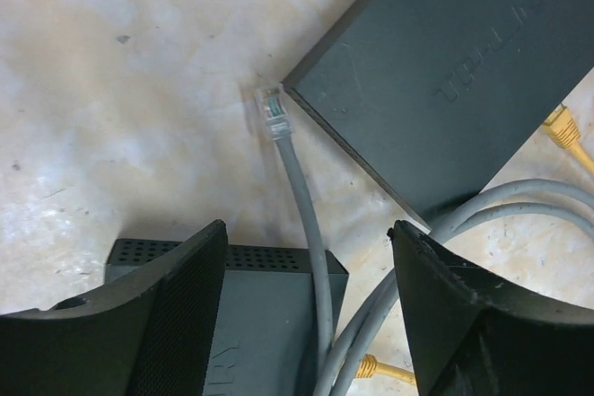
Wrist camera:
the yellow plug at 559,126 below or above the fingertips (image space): Above.
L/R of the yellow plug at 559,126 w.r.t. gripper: Right.
